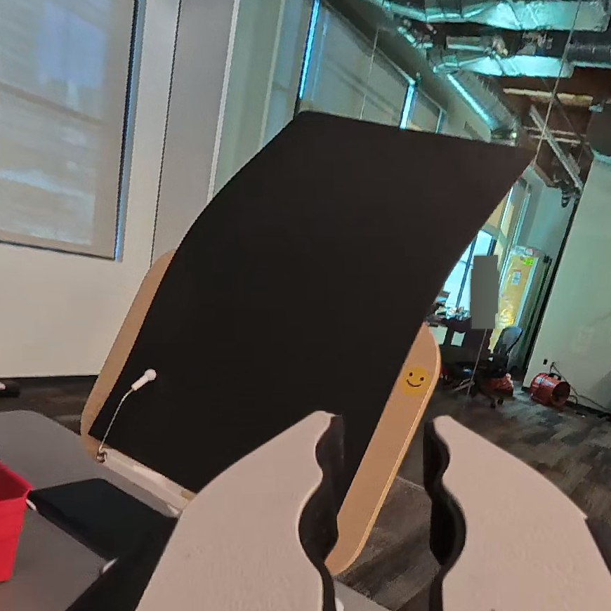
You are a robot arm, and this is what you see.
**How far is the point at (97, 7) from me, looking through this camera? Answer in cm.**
358.0 centimetres

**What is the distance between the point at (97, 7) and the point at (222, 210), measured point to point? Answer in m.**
3.348 metres

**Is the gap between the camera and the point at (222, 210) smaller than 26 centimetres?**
no

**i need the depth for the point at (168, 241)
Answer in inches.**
151.7 inches

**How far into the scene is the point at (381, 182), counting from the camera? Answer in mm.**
589 millimetres

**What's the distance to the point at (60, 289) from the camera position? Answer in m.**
3.512 metres

